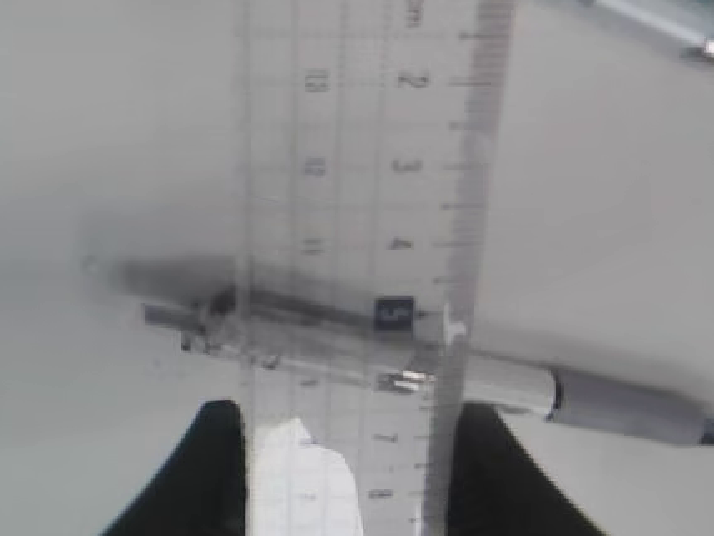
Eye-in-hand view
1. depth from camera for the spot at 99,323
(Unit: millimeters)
165
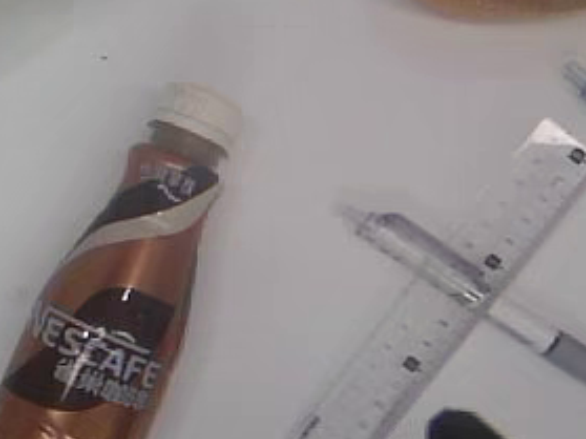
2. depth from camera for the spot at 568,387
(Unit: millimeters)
414
